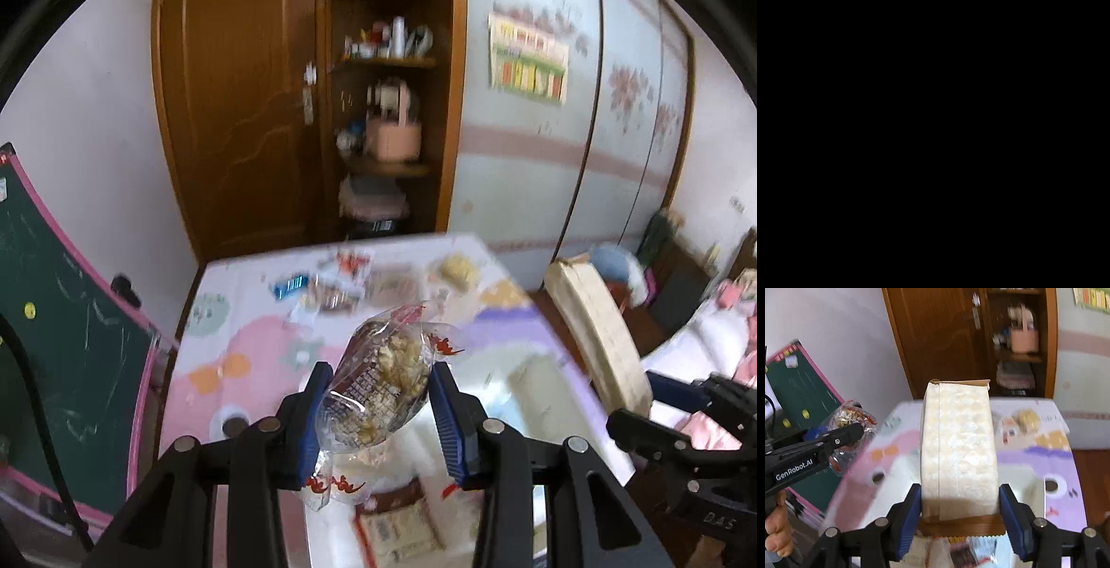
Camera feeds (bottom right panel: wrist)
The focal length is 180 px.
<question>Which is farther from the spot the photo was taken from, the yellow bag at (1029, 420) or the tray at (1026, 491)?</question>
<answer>The yellow bag</answer>
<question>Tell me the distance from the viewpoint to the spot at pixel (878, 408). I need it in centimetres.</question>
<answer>~144.7 centimetres</answer>
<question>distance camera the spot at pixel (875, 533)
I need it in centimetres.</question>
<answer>~6.5 centimetres</answer>
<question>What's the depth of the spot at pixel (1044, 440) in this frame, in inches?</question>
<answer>~17.3 inches</answer>
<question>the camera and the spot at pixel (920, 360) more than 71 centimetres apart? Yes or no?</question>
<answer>Yes</answer>
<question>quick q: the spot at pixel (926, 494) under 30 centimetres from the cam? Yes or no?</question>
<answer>Yes</answer>
